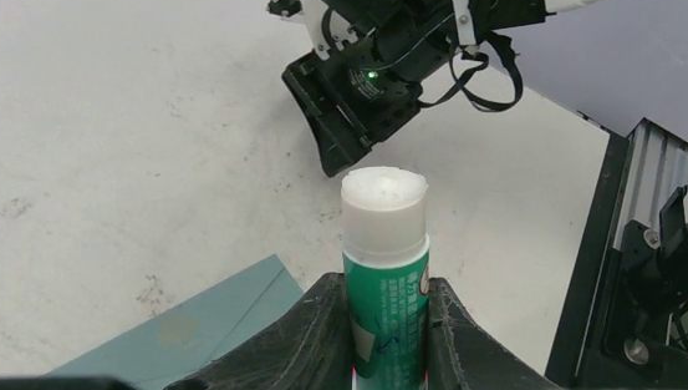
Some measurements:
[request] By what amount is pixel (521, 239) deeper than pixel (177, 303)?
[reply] about 0.116 metres
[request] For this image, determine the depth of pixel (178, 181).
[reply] about 0.544 metres
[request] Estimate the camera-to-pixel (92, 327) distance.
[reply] about 0.450 metres
